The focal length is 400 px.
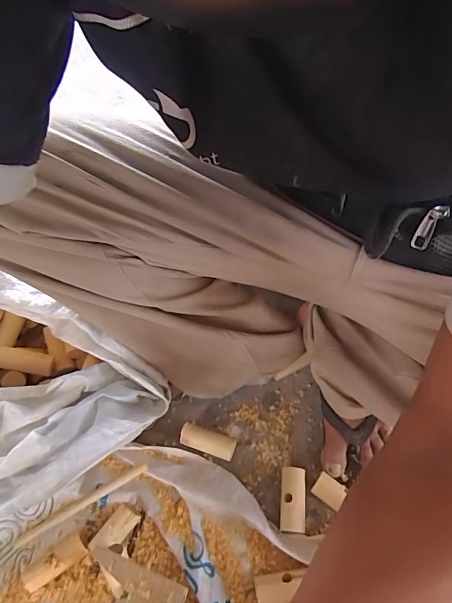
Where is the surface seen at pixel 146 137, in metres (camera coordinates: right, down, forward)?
(-0.074, -0.154, 0.380)

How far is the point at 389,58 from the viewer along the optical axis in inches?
7.05

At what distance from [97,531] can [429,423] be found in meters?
0.48

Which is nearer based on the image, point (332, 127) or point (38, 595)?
point (332, 127)

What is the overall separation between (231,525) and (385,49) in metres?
0.52

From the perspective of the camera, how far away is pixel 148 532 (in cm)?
51.6

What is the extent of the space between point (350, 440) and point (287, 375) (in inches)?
5.28

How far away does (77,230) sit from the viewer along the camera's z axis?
1.157 ft

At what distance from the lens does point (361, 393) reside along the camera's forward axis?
49.0cm

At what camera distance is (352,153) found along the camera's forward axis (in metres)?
0.25

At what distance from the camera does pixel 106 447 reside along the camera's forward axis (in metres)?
0.45

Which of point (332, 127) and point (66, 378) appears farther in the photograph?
point (66, 378)

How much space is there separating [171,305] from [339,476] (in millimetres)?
324

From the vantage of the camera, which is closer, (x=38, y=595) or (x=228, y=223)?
(x=228, y=223)

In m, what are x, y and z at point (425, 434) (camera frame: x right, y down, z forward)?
(0.111, 0.074, 0.225)

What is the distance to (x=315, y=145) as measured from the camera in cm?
25.2

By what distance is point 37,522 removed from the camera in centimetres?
52.9

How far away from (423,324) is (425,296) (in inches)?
0.99

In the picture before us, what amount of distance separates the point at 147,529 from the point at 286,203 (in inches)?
17.29

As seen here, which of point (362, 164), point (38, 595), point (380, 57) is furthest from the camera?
point (38, 595)

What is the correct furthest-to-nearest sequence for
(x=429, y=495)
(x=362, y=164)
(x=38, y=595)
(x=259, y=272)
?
(x=38, y=595) → (x=259, y=272) → (x=362, y=164) → (x=429, y=495)

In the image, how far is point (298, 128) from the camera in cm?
24.2

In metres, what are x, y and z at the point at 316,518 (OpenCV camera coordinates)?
(0.117, 0.280, 0.523)
